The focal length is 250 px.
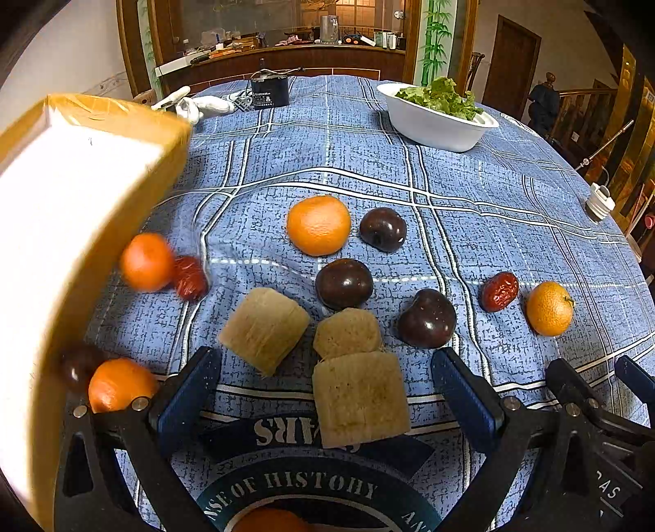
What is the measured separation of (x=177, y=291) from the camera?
11.7 cm

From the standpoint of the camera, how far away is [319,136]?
23.8cm

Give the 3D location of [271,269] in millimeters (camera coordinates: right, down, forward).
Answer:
(-29, -3, 133)

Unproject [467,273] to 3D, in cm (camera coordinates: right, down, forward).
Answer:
(8.8, -0.1, 14.0)

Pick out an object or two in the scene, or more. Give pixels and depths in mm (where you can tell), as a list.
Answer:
- yellow-edged white box (62, 246)
- blue checked tablecloth (491, 197): 192 mm
- black box (270, 92): 292 mm

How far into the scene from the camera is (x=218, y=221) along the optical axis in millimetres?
160

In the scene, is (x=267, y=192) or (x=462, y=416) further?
(x=267, y=192)

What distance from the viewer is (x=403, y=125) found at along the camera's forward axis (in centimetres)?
23.1

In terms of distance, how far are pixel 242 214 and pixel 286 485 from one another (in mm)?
159

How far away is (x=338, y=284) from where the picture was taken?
0.361 feet

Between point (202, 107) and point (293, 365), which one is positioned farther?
point (202, 107)

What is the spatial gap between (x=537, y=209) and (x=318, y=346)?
0.26 m

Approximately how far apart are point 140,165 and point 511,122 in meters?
0.64

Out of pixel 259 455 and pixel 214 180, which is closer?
pixel 259 455

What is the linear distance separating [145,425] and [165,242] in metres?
0.10

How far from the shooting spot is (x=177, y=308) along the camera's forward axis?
0.12 metres

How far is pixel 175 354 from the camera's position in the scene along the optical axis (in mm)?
105

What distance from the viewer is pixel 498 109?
281.5 cm
